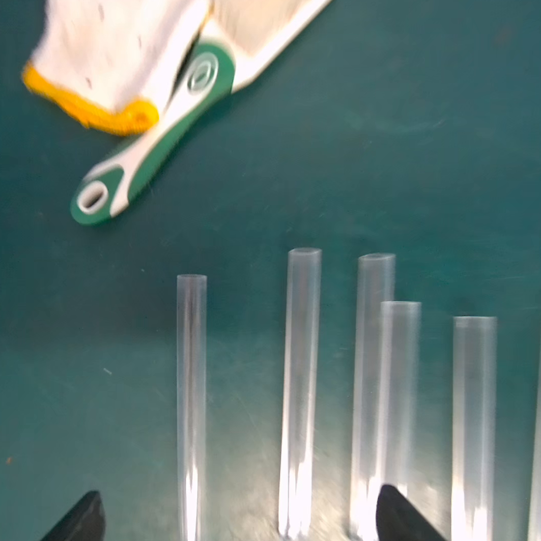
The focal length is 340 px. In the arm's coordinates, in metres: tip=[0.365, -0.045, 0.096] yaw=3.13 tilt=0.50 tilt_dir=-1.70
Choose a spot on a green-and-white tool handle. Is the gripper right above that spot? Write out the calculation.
Green-and-white tool handle: at (147, 148)
Where the gripper would land: (231, 398)
Error right in the picture: about -0.040 m
Error up in the picture: about 0.115 m
Picture right, in the arm's axes = (cos(yaw), sin(yaw)) = (cos(3.13), sin(3.13)) = (-1.000, 0.012)
Picture up, in the arm's axes = (-sin(yaw), cos(yaw)) = (-0.012, -1.000)
Move = error right * picture right + error up * picture up = -0.040 * (-1.000, 0.012) + 0.115 * (-0.012, -1.000) = (0.039, -0.115) m
Goal = tip + move = (0.365, -0.045) + (0.039, -0.115) = (0.404, -0.160) m
Distance to move = sqrt(0.039^2 + (-0.115)^2) = 0.121 m
Lined up (within 0.02 m)? 0.121 >= 0.02, so no
